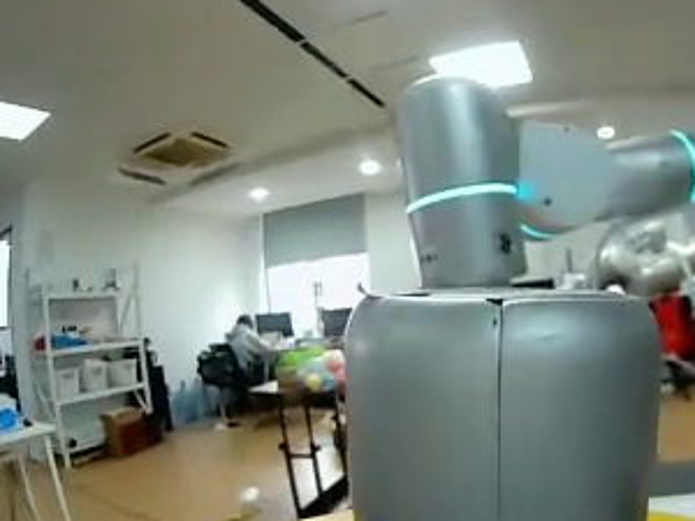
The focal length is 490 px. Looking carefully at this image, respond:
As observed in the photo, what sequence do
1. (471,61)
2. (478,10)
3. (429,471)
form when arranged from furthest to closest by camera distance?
(471,61)
(478,10)
(429,471)

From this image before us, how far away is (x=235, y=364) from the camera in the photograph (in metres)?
5.177

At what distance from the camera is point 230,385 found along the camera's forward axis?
5040mm

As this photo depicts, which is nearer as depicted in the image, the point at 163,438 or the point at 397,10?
the point at 397,10

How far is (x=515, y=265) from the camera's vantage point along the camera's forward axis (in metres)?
0.383

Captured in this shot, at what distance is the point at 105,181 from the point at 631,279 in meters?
4.917

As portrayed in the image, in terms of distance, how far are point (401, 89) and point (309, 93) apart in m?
0.679

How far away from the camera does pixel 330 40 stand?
275.0 centimetres

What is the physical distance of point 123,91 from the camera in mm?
3005

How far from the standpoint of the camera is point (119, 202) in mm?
4944

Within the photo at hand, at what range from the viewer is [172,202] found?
17.307ft

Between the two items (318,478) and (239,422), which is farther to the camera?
(239,422)

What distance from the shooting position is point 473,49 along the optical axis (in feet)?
9.344

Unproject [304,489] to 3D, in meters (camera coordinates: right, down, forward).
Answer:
(-0.321, 1.303, 2.659)

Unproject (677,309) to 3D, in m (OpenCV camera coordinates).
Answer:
(2.820, 0.396, 3.529)

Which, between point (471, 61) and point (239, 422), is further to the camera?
point (239, 422)

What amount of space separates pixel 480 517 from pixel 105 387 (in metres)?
4.914

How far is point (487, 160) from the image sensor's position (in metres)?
0.387

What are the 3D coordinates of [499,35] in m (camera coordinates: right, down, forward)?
(0.834, -1.405, 2.703)

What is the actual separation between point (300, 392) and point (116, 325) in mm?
3511

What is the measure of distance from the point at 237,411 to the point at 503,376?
562.3 cm

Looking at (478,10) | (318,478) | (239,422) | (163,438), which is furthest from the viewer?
(239,422)
